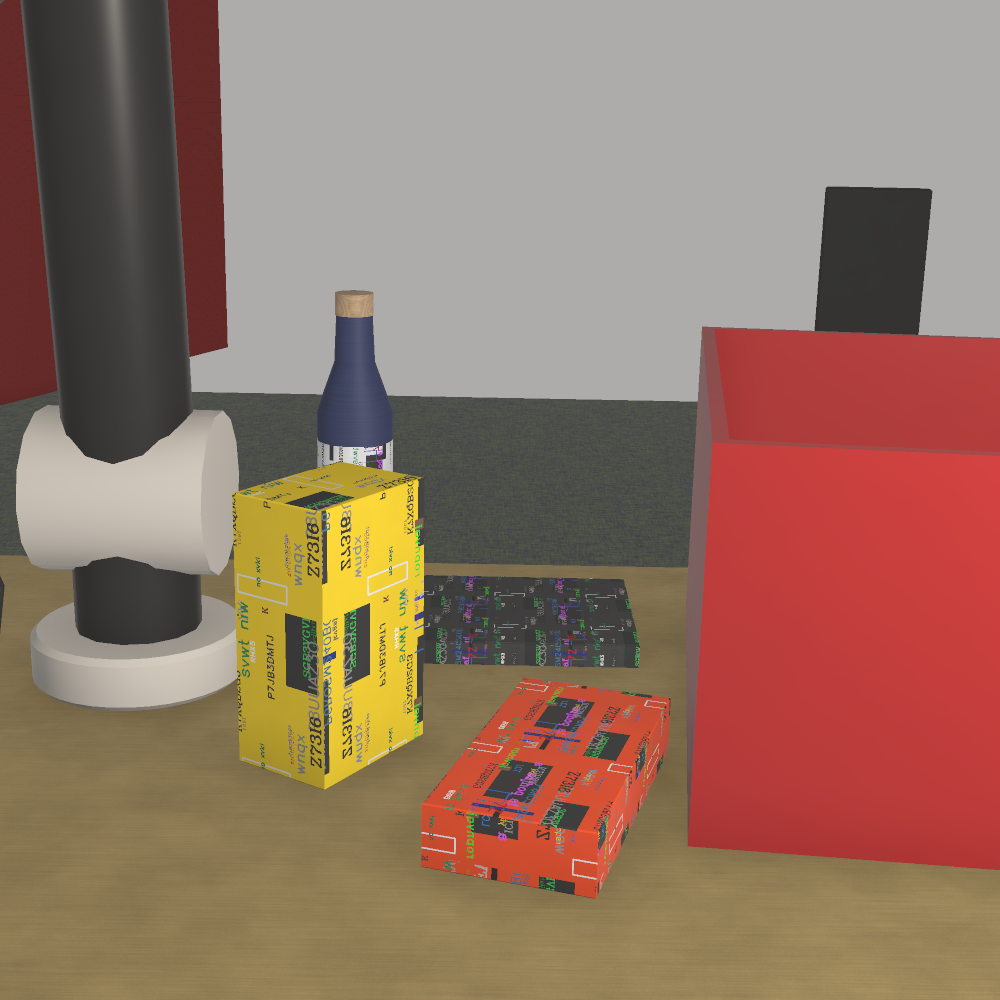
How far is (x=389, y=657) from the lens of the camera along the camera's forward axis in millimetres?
867

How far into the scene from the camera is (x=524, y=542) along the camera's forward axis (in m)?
3.802

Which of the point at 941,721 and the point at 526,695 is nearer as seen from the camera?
the point at 941,721

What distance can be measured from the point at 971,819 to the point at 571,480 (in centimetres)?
366.8

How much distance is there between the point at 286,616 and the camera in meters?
0.823

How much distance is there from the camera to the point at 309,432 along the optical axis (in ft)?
16.283

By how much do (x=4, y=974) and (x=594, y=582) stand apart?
0.592m

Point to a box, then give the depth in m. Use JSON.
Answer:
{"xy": [548, 787], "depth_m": 0.765}

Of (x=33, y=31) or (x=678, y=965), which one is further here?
(x=33, y=31)

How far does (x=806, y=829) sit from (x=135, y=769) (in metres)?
0.382

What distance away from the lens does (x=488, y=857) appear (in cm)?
74.2

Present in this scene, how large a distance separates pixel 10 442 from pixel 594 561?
6.988 ft

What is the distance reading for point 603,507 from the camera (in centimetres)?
414.0

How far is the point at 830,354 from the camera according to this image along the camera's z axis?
107.4cm

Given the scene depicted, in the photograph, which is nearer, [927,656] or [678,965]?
[678,965]

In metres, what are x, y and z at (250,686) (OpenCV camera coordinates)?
(-0.144, 0.108, 0.851)

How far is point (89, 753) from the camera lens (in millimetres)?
876

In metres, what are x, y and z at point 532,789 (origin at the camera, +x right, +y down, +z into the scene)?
(0.017, 0.150, 0.763)
